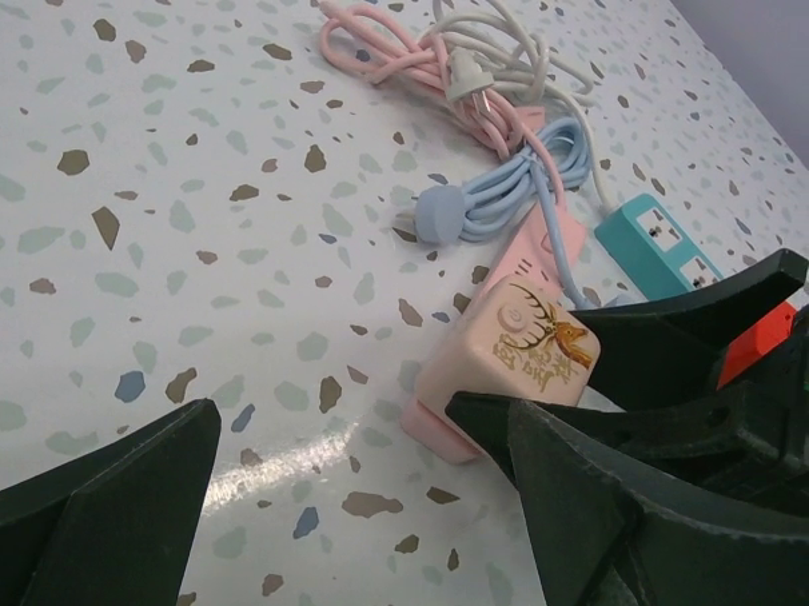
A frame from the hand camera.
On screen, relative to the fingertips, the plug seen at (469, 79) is higher.
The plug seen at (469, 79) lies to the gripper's right.
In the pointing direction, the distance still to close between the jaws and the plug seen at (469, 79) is 27.8 cm.
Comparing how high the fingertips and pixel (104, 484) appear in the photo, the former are higher.
